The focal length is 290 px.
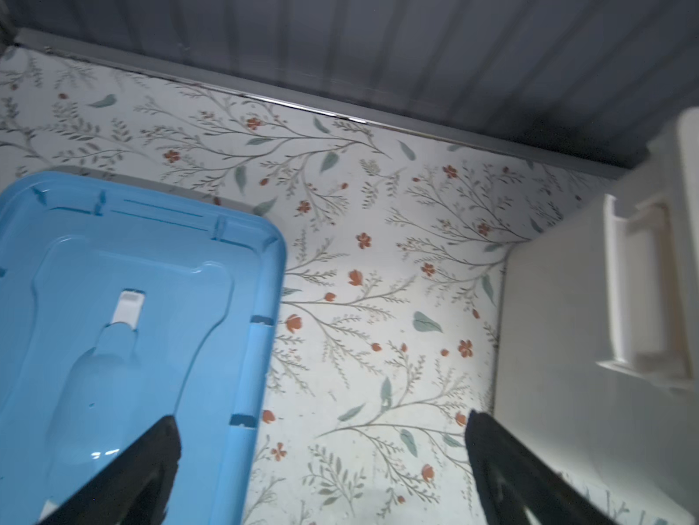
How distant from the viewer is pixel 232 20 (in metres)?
0.305

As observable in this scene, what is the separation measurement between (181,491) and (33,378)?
5.37 inches

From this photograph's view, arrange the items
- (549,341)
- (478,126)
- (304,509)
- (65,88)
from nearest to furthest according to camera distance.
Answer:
(304,509), (549,341), (65,88), (478,126)

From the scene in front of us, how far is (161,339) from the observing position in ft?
0.754

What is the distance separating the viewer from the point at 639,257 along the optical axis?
0.183 m

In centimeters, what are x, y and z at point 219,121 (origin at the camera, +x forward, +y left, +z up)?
(31.2, 14.4, 14.5)

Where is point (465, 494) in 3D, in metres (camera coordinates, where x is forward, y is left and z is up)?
(0.262, -0.098, -0.185)

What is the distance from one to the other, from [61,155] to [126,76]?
0.107m

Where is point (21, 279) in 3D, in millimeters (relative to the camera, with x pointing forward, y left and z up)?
(215, 267, -13)

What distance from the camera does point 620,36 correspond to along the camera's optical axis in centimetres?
31.6

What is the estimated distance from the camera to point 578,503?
2.56 inches

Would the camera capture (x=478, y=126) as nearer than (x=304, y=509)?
No

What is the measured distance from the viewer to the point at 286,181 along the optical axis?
1.019 feet

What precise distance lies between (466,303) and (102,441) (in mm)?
336

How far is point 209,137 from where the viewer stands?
11.92 inches

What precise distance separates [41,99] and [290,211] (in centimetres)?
27.3

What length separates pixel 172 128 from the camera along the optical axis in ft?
0.969

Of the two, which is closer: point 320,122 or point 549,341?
point 549,341

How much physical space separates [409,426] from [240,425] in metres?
0.145

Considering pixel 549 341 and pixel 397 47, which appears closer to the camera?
pixel 549 341

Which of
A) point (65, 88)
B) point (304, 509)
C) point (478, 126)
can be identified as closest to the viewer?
point (304, 509)

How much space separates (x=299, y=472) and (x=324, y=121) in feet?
1.094

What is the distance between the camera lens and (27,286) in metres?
0.215
